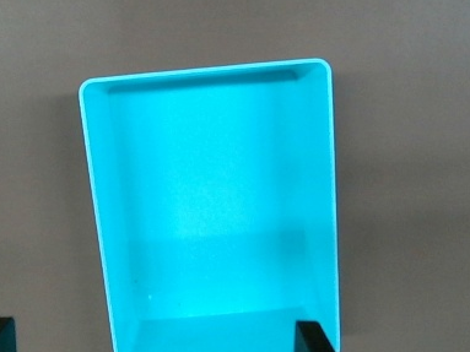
So if I just push forward from here, do I pass within 1 inch of the turquoise bin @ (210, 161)? (yes/no)
No

What advance is still needed to bring the fingertips level with the turquoise bin? [inches]
15.4 inches

